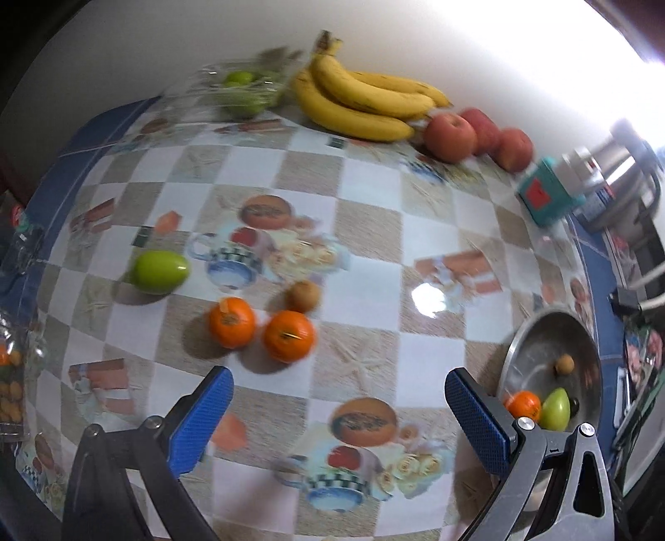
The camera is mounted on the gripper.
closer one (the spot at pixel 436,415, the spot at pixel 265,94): spot at pixel 436,415
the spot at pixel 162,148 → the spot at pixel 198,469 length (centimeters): 36.8
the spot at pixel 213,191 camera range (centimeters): 22.8
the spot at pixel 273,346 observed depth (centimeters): 16.5
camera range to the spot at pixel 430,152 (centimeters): 29.7
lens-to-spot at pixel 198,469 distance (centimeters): 14.3
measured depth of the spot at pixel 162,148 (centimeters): 24.2
